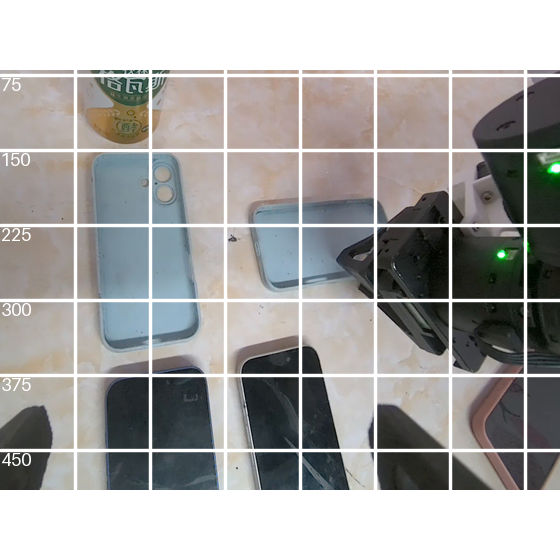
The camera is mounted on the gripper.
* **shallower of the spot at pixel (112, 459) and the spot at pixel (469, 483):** The spot at pixel (469, 483)
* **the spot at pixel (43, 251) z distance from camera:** 21.9 cm
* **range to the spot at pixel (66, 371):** 21.5 cm
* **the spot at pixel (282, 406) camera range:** 27.7 cm
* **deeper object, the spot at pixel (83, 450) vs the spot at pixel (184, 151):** The spot at pixel (184, 151)
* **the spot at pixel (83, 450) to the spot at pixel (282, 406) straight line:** 14.3 cm
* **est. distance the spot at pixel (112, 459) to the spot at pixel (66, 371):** 6.1 cm
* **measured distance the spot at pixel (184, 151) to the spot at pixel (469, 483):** 28.3 cm
